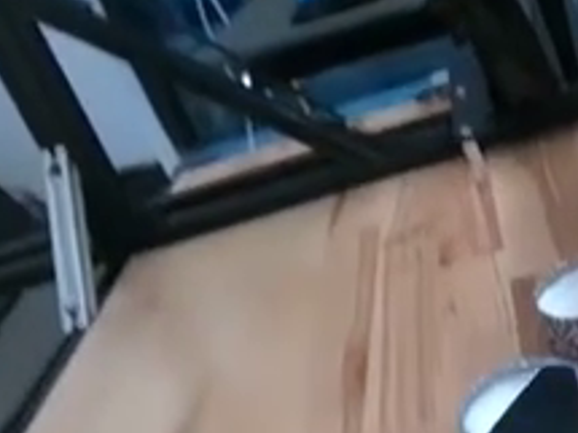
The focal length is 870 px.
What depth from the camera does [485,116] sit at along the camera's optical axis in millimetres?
711

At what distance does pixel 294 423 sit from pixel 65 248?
0.332m

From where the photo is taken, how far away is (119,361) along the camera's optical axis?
2.063 feet

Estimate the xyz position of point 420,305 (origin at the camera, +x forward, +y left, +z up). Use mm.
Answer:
(535, -81, -55)

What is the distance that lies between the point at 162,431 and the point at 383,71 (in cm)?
68.8

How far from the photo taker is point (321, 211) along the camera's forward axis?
732 mm

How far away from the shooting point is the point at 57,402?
0.613m

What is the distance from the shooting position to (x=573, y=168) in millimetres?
620

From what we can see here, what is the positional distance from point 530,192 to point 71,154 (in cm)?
37.9

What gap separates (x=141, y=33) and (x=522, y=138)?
1.017 feet

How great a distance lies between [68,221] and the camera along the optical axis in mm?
755

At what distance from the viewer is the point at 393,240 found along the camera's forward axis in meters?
0.627

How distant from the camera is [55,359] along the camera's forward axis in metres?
0.678

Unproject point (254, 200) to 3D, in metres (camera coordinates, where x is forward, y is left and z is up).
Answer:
(0.771, 0.025, 0.013)

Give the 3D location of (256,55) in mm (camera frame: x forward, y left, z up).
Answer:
(1110, 33, 196)

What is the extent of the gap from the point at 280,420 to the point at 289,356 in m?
0.064

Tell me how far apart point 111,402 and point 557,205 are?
0.315m

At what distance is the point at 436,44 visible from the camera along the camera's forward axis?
1.074m
